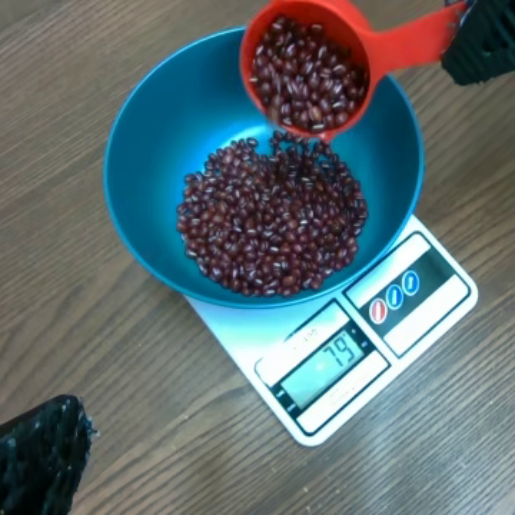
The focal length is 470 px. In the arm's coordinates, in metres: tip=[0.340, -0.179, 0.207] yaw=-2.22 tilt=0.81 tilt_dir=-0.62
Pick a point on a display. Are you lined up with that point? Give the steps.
Display: at (336, 356)
Spot straight below the gripper: (322, 428)
Error right in the picture ≈ 0.008 m
Error up in the picture ≈ 0.042 m
Picture right, in the arm's axes = (cos(yaw), sin(yaw)) = (cos(-2.22), sin(-2.22)) = (-0.605, -0.797)
Picture up, in the arm's axes = (-sin(yaw), cos(yaw)) = (0.797, -0.605)
Move = error right × picture right + error up × picture up = 0.008 × (-0.605, -0.797) + 0.042 × (0.797, -0.605) = (0.029, -0.032) m
Goal = tip + move = (0.340, -0.179) + (0.029, -0.032) = (0.369, -0.211) m
Distance to move = √(0.029² + (-0.032)²) = 0.043 m
Lined up (within 0.02 m)? 0.043 ≥ 0.02, so no
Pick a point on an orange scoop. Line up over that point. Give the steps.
Orange scoop: at (404, 47)
Spot straight below the gripper: (322, 428)
Error right in the picture ≈ 0.034 m
Error up in the picture ≈ 0.147 m
Picture right, in the arm's axes = (cos(yaw), sin(yaw)) = (cos(-2.22), sin(-2.22)) = (-0.605, -0.797)
Picture up, in the arm's axes = (-sin(yaw), cos(yaw)) = (0.797, -0.605)
Move = error right × picture right + error up × picture up = 0.034 × (-0.605, -0.797) + 0.147 × (0.797, -0.605) = (0.097, -0.116) m
Goal = tip + move = (0.340, -0.179) + (0.097, -0.116) = (0.437, -0.295) m
Distance to move = √(0.097² + (-0.116)²) = 0.151 m
Lined up already (within 0.02 m)? 0.151 ≥ 0.02, so no
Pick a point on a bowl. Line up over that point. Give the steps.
Bowl: at (188, 112)
Spot straight below the gripper: (322, 428)
Error right in the picture ≈ -0.085 m
Error up in the picture ≈ 0.185 m
Picture right, in the arm's axes = (cos(yaw), sin(yaw)) = (cos(-2.22), sin(-2.22)) = (-0.605, -0.797)
Picture up, in the arm's axes = (-sin(yaw), cos(yaw)) = (0.797, -0.605)
Move = error right × picture right + error up × picture up = -0.085 × (-0.605, -0.797) + 0.185 × (0.797, -0.605) = (0.199, -0.044) m
Goal = tip + move = (0.340, -0.179) + (0.199, -0.044) = (0.539, -0.223) m
Distance to move = √(0.199² + (-0.044)²) = 0.204 m
Lined up already (within 0.02 m)? 0.204 ≥ 0.02, so no
